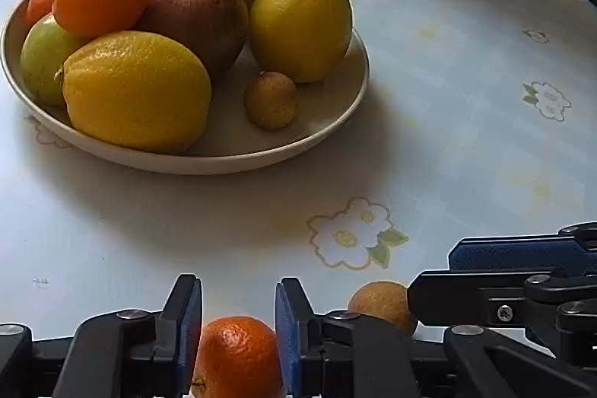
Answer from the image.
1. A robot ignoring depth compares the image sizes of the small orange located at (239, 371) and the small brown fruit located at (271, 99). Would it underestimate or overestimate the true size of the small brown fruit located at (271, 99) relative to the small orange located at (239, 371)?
underestimate
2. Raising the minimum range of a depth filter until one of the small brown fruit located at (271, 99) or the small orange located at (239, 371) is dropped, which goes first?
the small orange
